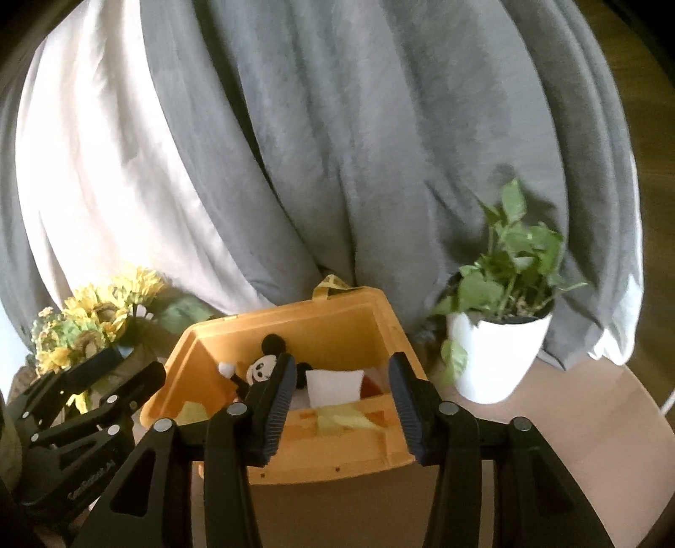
- the spot at (x=151, y=240) distance from the white pillow near (x=335, y=386): 33.5 cm
- the potted plant near (x=499, y=337) distance from the spot at (x=435, y=284): 16.8 cm
- the spot at (x=373, y=277) distance from the spot at (x=426, y=128): 23.1 cm
